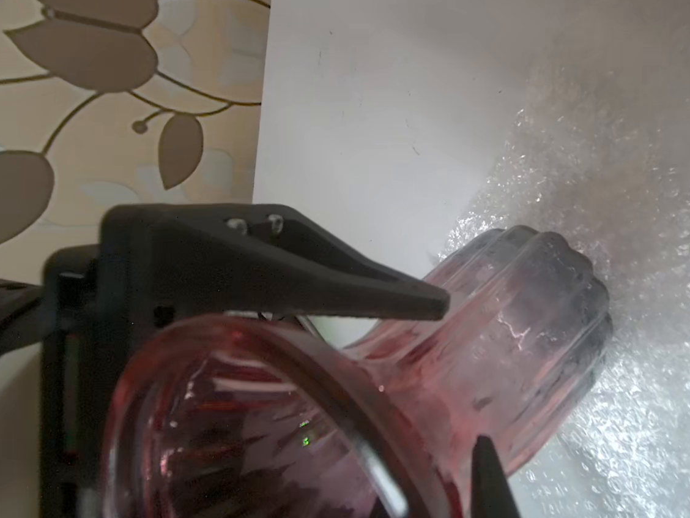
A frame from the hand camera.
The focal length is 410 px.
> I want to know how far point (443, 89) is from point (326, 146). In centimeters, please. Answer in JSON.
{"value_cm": 17.4}
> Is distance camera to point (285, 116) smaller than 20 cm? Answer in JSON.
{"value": false}
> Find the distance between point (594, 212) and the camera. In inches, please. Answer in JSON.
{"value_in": 8.3}
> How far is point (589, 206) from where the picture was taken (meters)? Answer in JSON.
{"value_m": 0.213}
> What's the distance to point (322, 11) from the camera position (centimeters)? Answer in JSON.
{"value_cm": 42.5}
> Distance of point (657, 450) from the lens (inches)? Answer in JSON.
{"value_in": 7.8}
